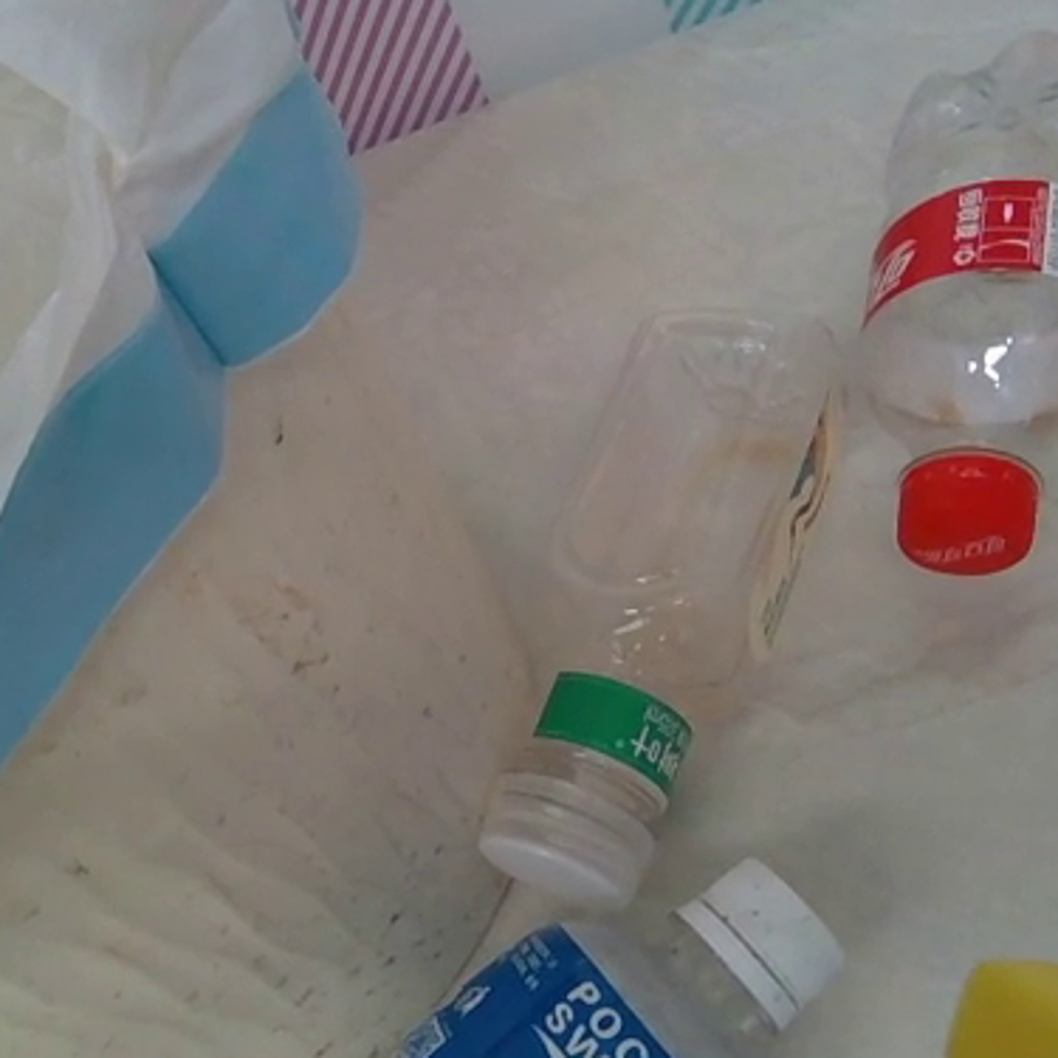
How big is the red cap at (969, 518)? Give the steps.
Physical size ≈ 2.9 cm
Edge pixels: (969, 452), (969, 574)
Size in the image = 574 - 452 = 122 px
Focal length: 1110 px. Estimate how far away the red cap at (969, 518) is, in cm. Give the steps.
Depth = focal length × physical size / size in the image = 1110 × 2.9 / 122 = 26.4 cm
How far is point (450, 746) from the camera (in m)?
0.256
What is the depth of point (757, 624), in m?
0.280
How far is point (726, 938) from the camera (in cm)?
22.6
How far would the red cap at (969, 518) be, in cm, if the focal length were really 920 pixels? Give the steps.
Depth = focal length × physical size / size in the image = 920 × 2.9 / 122 = 21.9 cm
